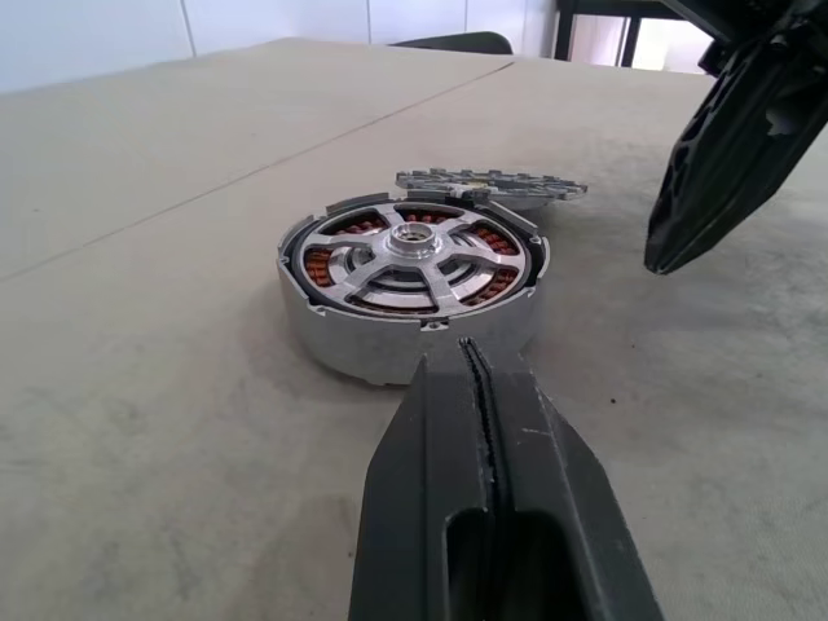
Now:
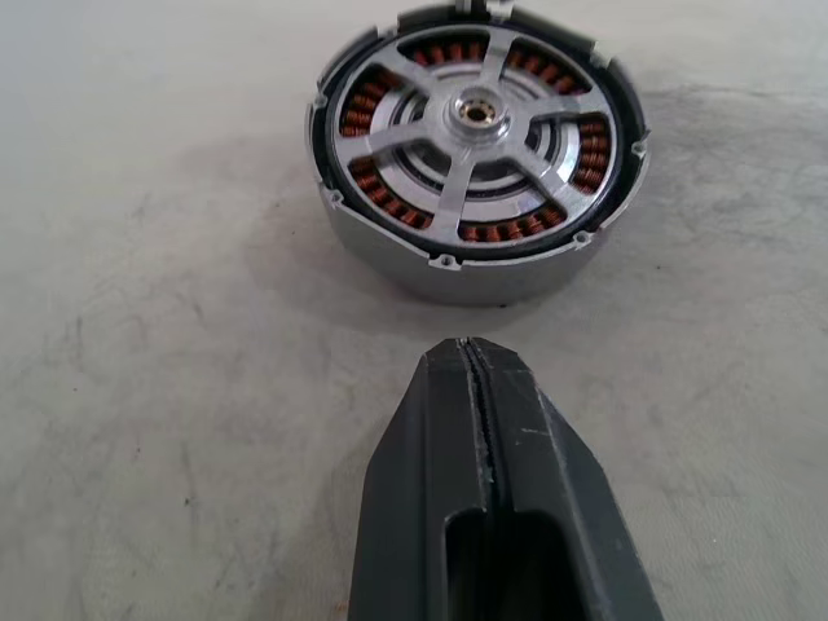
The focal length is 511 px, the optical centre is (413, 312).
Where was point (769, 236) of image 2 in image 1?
out of view
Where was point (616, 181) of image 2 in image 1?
moved
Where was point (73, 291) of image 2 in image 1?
[233, 356]
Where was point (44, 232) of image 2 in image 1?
[204, 300]
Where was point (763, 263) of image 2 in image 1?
out of view
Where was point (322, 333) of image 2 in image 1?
hidden
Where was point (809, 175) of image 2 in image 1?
out of view
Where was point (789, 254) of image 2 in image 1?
out of view
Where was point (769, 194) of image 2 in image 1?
out of view
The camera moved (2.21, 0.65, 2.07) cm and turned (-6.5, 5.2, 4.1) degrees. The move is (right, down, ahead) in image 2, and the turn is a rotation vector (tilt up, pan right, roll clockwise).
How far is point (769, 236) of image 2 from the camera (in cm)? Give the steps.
Same point in image 1: out of view, so can't triangulate
Depth ~ 15.3 cm
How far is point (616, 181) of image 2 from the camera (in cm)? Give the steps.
Same point in image 1: it moved, so can't triangulate
Depth ~ 12.8 cm
